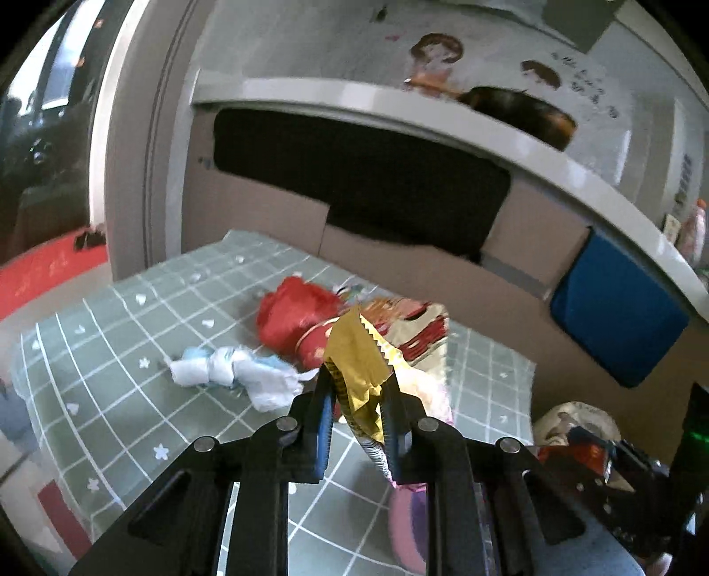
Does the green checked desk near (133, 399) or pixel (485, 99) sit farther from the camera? pixel (485, 99)
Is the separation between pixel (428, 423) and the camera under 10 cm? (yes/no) yes
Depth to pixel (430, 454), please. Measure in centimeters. 6.5 cm
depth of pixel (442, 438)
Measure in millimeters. 67 mm
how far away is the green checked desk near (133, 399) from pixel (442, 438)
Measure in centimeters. 25.2 cm
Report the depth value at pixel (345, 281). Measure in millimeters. 484 mm
